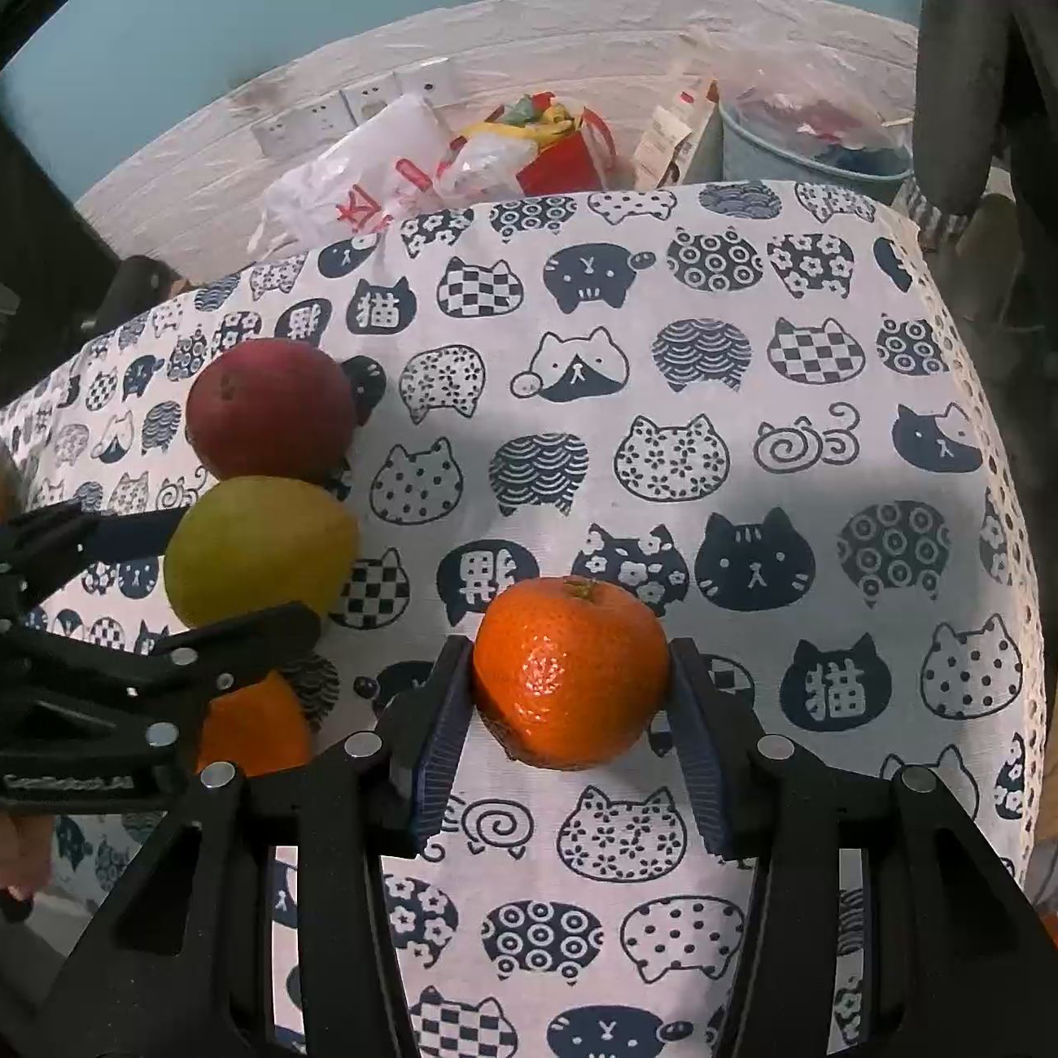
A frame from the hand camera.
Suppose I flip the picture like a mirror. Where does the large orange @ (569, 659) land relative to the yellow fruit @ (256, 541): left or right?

left

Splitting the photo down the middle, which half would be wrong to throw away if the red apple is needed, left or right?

left

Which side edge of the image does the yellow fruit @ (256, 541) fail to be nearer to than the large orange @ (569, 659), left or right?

right

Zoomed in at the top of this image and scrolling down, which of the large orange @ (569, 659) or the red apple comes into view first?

the red apple

